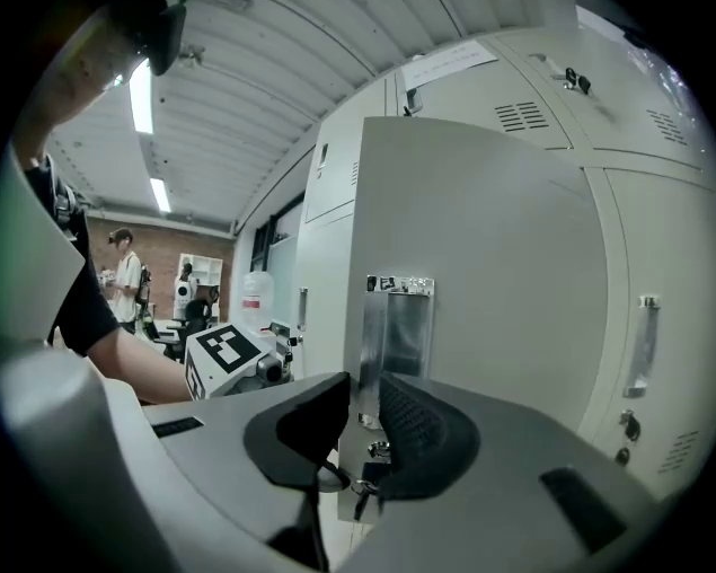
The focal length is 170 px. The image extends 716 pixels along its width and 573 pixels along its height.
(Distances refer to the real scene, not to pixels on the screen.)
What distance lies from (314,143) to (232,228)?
12.575 feet

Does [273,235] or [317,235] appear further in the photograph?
[273,235]

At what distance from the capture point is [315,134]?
1446 millimetres

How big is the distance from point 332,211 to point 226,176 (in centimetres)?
325.3

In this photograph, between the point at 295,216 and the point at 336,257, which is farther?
the point at 295,216

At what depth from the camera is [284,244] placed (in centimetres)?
251.9

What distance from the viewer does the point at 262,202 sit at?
101.33 inches

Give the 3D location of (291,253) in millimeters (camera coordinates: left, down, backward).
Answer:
(942, -472, -2309)

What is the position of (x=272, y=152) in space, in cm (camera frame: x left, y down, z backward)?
(116.1, -181.1, -183.0)

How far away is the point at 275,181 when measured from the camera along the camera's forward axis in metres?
2.103

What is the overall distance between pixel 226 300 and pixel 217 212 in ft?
7.476

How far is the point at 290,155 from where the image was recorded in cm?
180.7

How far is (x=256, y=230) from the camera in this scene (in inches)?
147.55

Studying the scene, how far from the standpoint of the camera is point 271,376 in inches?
6.17

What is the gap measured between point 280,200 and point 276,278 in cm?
130.0

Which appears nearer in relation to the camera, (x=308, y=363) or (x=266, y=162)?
(x=308, y=363)

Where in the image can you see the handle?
[400,325]

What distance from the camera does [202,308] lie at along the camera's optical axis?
1.030 m
